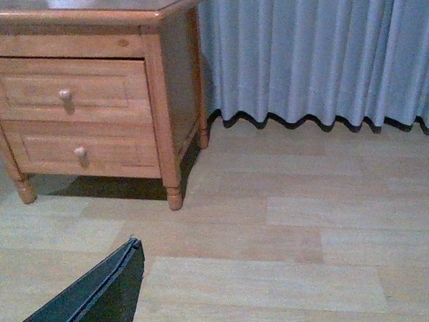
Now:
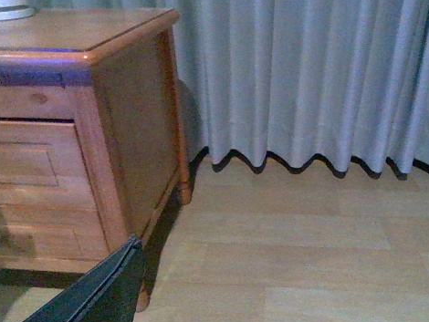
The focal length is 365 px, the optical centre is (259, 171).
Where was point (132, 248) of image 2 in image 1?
on the gripper
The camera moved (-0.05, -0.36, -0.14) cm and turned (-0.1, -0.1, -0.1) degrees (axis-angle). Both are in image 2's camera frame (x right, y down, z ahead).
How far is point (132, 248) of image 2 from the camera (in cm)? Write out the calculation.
Same point in image 1: it moves with the camera, so can't triangulate
Estimated depth ≈ 9.3 cm
